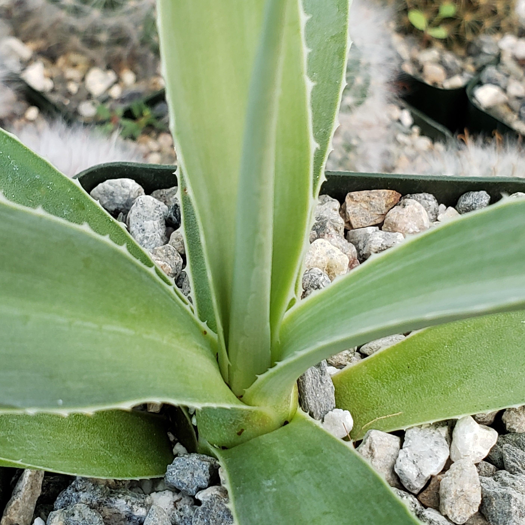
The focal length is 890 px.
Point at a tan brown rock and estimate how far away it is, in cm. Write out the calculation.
Location: (368, 207)
Edge pixels: (342, 217), (400, 194)
Span in the image = sqrt((400 - 342)^2 + (217 - 194)^2) = 62 px
True span ≈ 1.5 cm
Distance from the camera = focal length * true span / span in the image = 890 * 1.5 / 62 = 21.5 cm
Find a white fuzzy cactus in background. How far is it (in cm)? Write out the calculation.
Location: (75, 145)
Edge pixels: (15, 134), (143, 157)
Span in the image = sqrt((143 - 15)^2 + (157 - 134)^2) = 130 px
True span ≈ 3.9 cm
Distance from the camera = focal length * true span / span in the image = 890 * 3.9 / 130 = 26.7 cm
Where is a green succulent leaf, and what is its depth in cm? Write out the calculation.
Location: (201, 272)
Edge pixels: (177, 171), (224, 379)
Span in the image = sqrt((224 - 177)^2 + (379 - 171)^2) = 213 px
True span ≈ 4.1 cm
Distance from the camera = focal length * true span / span in the image = 890 * 4.1 / 213 = 17.1 cm
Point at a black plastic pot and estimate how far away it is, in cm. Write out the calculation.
Location: (436, 102)
Edge pixels: (398, 81), (467, 118)
Span in the image = sqrt((467 - 398)^2 + (118 - 81)^2) = 78 px
True span ≈ 3.1 cm
Distance from the camera = focal length * true span / span in the image = 890 * 3.1 / 78 = 35.4 cm
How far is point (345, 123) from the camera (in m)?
0.304
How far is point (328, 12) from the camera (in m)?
0.176
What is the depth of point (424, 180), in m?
0.217
